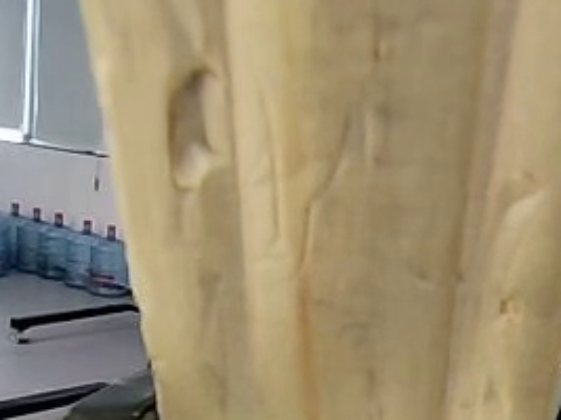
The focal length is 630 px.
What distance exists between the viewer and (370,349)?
0.060m

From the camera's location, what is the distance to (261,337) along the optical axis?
61 mm

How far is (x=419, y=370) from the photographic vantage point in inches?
2.36

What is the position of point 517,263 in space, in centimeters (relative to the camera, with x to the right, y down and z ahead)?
(2.2, 0.5, 5.7)

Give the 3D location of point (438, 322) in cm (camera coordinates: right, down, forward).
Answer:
(1.5, 1.1, 5.9)

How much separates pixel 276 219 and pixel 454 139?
1.7cm

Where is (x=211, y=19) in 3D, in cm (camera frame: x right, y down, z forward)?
(-0.5, -1.5, 5.5)

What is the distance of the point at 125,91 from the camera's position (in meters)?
0.059

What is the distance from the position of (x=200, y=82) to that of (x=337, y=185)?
1.4 centimetres

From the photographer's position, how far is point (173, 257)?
62mm

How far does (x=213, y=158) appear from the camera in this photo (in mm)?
58

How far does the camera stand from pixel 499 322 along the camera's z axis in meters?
0.058

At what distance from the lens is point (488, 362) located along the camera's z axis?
0.194 feet

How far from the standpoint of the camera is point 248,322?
0.200ft

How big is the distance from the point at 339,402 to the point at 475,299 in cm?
1.7

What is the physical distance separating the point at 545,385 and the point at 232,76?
0.137ft
